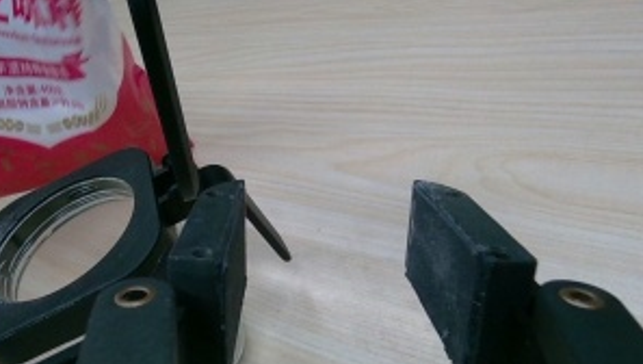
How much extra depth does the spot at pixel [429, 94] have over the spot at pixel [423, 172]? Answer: 47 mm
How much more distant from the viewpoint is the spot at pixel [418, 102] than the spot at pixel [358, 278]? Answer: 80 mm
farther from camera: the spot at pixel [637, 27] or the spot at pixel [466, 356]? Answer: the spot at pixel [637, 27]
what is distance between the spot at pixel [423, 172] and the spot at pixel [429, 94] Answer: 69 mm
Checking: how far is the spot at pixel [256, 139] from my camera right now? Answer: 313 mm
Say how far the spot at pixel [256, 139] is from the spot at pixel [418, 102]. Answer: 106 mm
